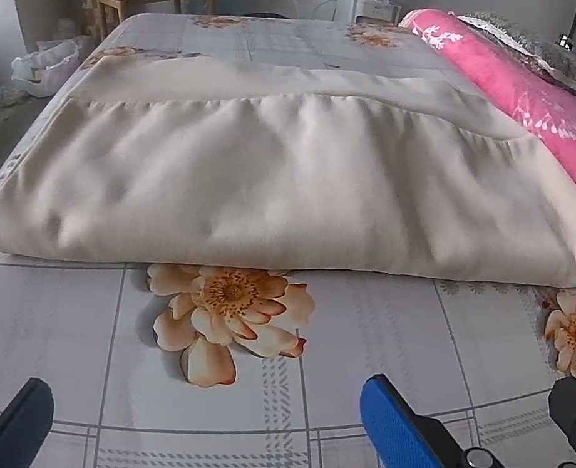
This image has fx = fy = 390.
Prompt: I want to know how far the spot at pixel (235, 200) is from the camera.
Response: 24.3 cm

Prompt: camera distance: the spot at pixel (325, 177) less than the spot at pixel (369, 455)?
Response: nope

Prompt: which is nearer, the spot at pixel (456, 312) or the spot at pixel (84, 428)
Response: the spot at pixel (84, 428)

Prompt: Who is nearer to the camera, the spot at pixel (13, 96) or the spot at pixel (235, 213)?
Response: the spot at pixel (235, 213)

